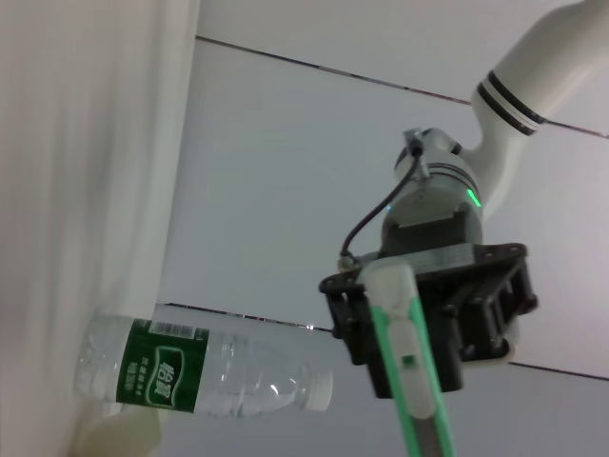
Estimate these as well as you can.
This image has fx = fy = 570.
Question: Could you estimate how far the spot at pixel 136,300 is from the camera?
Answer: The camera is separated from the spot at pixel 136,300 by 63.6 cm.

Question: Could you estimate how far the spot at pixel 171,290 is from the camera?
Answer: The camera is separated from the spot at pixel 171,290 by 89.8 cm.

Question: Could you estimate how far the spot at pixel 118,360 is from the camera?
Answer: The camera is separated from the spot at pixel 118,360 by 38.6 cm.

